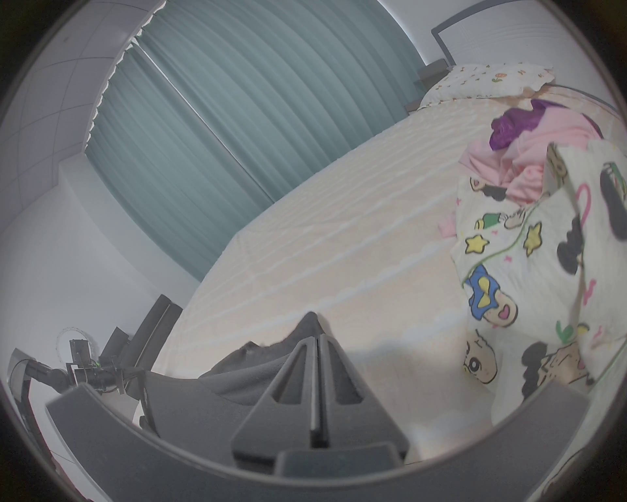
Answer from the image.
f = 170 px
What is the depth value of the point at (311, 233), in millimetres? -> 388
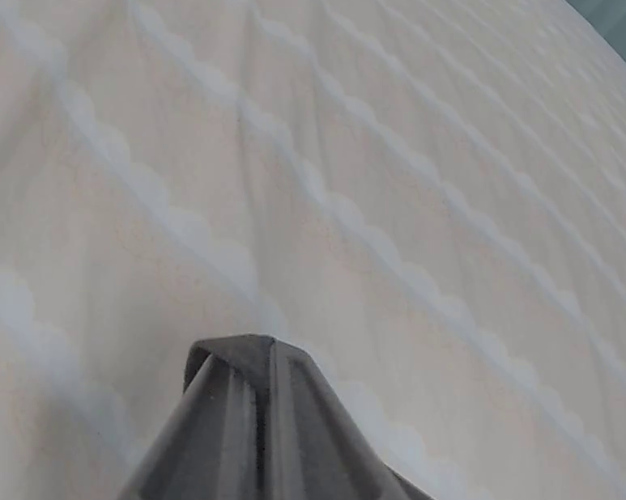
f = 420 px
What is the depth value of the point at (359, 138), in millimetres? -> 259
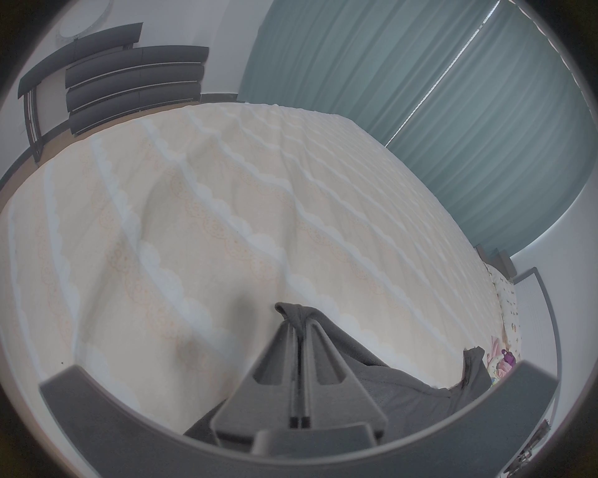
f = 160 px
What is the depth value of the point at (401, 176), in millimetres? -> 569
